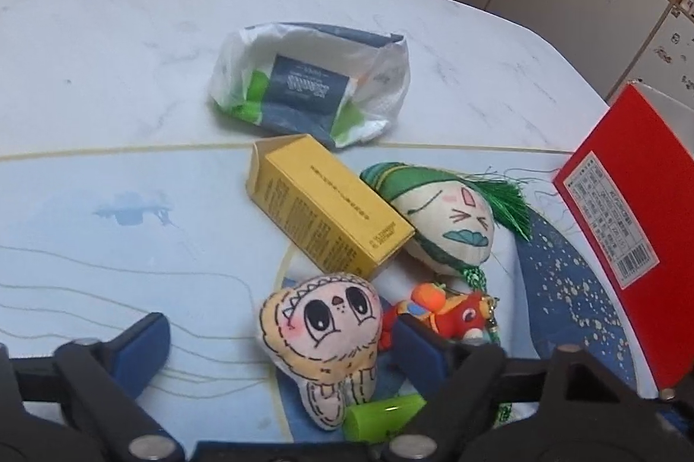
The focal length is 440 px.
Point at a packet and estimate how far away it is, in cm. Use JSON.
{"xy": [309, 83], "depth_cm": 23.5}
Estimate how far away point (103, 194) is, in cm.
19.9
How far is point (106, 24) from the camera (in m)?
0.286
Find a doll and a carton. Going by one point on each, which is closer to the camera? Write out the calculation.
Doll: at (327, 341), depth ~ 14.8 cm
Carton: at (330, 207), depth ~ 18.6 cm
Comparison: 14.8 < 18.6
Closer to the camera: doll
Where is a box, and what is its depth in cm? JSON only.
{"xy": [650, 252], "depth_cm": 22.4}
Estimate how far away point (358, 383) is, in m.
0.155
